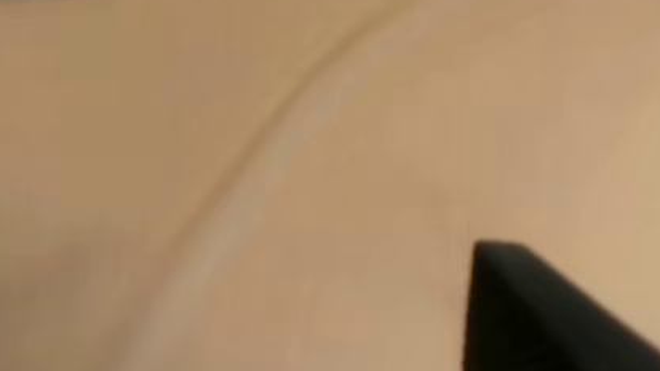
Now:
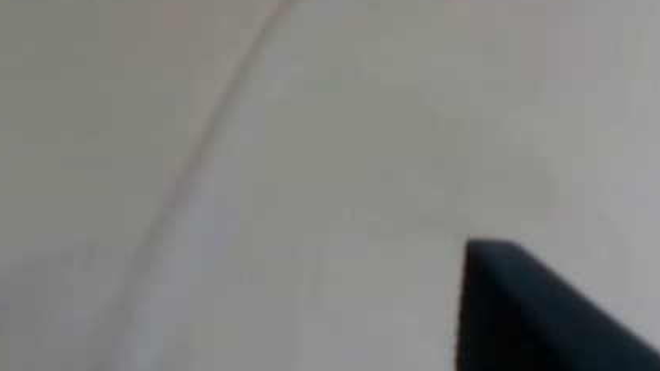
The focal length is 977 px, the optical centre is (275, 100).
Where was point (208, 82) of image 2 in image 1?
[244, 118]
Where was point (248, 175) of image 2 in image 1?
[266, 210]
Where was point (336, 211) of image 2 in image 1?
[337, 257]
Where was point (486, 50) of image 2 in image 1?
[496, 132]
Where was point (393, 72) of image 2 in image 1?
[409, 138]
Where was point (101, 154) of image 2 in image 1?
[141, 168]
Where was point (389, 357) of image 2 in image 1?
out of view
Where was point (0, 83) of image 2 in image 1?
[62, 87]
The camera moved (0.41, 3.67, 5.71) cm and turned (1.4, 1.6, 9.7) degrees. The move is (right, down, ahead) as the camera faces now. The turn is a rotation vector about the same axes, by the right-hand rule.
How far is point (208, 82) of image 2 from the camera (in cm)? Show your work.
In image 1: (244, 118)
Lens distortion: small
Without the rotation = (244, 118) rotated by (-1.4, -1.6, -9.7) degrees = (222, 149)
Shift in y = 149 - 82 = 67 px
Pixels from centre = 149 - 100 = 49 px
Depth = (focal length · move down - pixels from centre · move ahead) / shift = (977 · 3.67 - 49 · 5.71) / 67 = (3585.59 - 279.79) / 67 = 3305.8 / 67 = 49.3 cm
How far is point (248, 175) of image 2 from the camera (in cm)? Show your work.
In image 1: (266, 210)
Lens distortion: small
Without the rotation = (266, 210) rotated by (-1.4, -1.6, -9.7) degrees = (260, 236)
Shift in y = 236 - 175 = 61 px
Pixels from centre = 236 - 100 = 136 px
Depth = (focal length · move down - pixels from centre · move ahead) / shift = (977 · 3.67 - 136 · 5.71) / 61 = (3585.59 - 776.56) / 61 = 2809.03 / 61 = 46.0 cm
